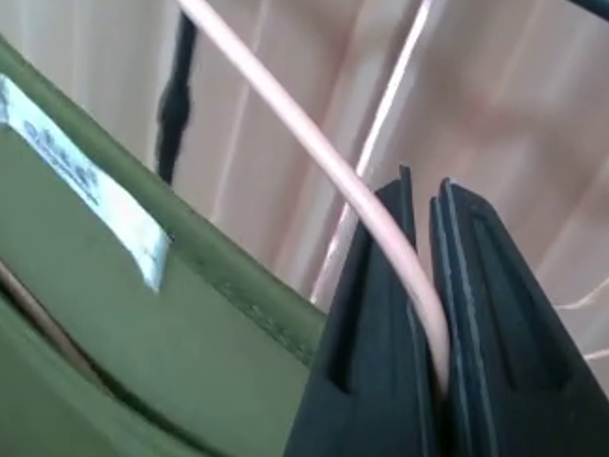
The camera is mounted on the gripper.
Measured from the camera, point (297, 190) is 90 centimetres away.
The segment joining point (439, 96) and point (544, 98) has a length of 12 centimetres.
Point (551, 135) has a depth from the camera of 64 centimetres.
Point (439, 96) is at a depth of 70 centimetres.
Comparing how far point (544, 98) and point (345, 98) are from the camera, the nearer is point (544, 98).
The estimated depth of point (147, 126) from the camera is 108 centimetres.
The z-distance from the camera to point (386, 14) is 68 centimetres.
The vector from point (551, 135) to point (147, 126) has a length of 70 centimetres.
